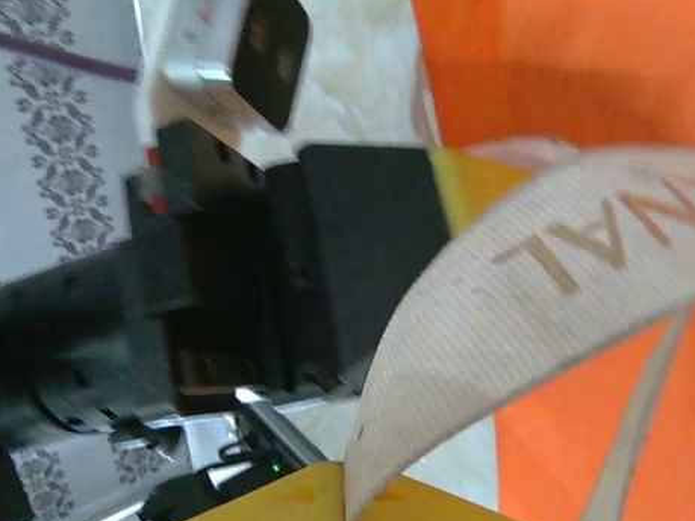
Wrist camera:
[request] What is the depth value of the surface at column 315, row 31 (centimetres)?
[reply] 33.8 cm
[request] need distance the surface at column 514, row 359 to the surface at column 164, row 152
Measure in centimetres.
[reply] 9.6 cm
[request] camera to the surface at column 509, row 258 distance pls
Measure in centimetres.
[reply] 7.9 cm
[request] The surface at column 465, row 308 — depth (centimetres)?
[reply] 7.7 cm
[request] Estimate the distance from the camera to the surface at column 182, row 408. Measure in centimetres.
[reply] 12.3 cm
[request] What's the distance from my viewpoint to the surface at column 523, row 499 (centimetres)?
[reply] 29.9 cm
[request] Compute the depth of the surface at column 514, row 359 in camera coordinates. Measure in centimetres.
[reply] 7.2 cm
